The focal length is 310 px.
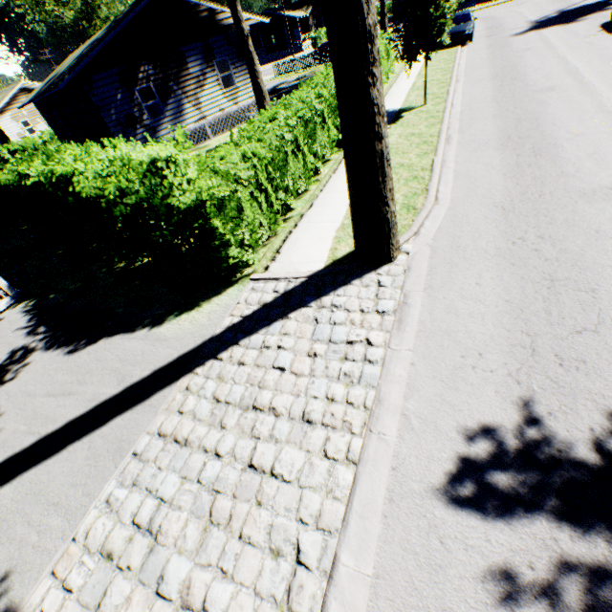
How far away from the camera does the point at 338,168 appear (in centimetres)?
1033

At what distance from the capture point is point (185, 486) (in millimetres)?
3924

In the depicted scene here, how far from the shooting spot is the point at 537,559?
2.72m

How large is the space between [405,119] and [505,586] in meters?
14.2

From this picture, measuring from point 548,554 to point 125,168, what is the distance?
797 centimetres

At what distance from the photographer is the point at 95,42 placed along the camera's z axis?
15609 mm

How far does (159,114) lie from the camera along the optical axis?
993 inches

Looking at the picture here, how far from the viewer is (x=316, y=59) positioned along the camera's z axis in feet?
116

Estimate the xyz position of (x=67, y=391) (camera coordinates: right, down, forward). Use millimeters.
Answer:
(-4541, 1629, 5824)

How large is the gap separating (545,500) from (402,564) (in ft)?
5.04

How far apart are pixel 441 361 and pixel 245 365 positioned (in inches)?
120

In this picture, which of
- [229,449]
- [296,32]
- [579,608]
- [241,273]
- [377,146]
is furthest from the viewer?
[296,32]

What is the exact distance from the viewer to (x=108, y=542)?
145 inches

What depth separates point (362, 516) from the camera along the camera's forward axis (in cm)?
326

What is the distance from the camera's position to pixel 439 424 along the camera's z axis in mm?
3736

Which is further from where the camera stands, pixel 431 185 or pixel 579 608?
pixel 431 185

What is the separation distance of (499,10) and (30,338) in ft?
148

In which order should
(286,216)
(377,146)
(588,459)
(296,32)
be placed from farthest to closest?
(296,32), (286,216), (377,146), (588,459)

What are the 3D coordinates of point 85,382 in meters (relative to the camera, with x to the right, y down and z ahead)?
(-4.23, 1.48, 5.88)

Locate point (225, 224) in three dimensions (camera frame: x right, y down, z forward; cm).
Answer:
(-165, -167, 626)

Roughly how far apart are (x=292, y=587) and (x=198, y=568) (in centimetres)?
104

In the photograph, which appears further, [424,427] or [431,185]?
[431,185]

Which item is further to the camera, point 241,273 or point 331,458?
point 241,273
